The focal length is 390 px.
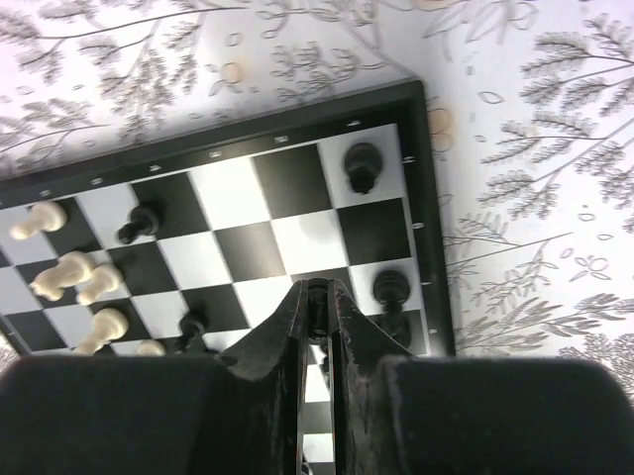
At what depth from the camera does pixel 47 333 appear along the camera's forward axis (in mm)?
245

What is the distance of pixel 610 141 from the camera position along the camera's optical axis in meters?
0.17

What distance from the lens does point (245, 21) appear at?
0.533ft

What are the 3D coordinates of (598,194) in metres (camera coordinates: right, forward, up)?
(0.129, 0.179, 0.022)

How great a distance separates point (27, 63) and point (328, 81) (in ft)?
0.47

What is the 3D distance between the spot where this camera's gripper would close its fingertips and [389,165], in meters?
0.06

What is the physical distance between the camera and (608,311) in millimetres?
207

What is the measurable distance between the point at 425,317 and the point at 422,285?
0.02 metres

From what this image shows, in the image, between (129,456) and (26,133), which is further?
(26,133)

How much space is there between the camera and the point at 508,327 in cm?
22.0

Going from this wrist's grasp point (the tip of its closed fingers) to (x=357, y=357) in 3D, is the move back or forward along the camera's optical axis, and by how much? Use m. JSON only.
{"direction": "back", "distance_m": 0.072}

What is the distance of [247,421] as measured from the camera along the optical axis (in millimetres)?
52

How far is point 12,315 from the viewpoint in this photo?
0.24m

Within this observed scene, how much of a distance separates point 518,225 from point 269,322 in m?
0.14

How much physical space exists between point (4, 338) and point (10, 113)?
0.15m

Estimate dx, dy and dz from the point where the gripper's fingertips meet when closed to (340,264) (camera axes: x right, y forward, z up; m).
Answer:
(0.011, 0.045, 0.008)

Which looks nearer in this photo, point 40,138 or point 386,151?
point 386,151

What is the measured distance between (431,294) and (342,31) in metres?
0.13

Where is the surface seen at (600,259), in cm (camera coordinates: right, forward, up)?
(14.1, 19.4, -0.9)

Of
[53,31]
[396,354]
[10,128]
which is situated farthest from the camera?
[10,128]

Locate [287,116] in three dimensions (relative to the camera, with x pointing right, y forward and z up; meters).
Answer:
(-0.014, 0.164, 0.053)

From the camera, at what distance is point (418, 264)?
188 mm

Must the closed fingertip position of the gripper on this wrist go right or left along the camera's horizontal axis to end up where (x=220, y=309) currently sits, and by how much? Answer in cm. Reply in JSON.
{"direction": "left", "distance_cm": 5.5}

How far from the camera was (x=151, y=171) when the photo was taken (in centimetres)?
18.3

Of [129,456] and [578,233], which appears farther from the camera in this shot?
[578,233]

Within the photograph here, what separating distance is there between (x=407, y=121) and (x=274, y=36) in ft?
0.22

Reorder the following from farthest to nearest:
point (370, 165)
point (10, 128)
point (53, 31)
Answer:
point (10, 128) → point (53, 31) → point (370, 165)
